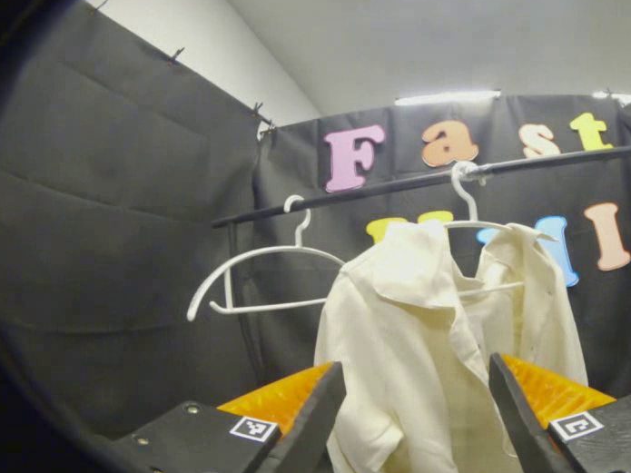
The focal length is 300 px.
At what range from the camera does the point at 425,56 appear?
2.116 m

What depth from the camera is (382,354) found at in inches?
10.30

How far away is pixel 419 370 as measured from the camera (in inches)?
10.16

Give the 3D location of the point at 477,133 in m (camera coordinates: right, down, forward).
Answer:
(0.652, -0.495, 1.003)

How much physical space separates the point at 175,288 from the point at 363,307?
0.855 m

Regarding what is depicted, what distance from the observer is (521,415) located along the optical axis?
6.7 centimetres

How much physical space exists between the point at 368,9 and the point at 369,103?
4.560 ft

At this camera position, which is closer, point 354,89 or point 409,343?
point 409,343

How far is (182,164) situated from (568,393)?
1198mm

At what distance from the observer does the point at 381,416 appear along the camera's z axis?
242 mm

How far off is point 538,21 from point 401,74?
154.8 cm

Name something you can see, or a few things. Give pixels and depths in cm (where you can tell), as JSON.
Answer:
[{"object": "empty white hanger", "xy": [260, 277]}, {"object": "black rail", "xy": [487, 170], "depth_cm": 34.0}, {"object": "cream shirt", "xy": [423, 359], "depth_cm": 26.1}]

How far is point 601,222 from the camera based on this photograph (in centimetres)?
59.4

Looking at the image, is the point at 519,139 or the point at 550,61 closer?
the point at 519,139

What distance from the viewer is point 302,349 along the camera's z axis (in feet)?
3.624

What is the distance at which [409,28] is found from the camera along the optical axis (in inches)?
71.23

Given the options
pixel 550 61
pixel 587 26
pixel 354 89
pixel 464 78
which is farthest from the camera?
pixel 354 89

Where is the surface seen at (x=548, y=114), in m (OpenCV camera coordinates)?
(0.872, -0.550, 0.762)
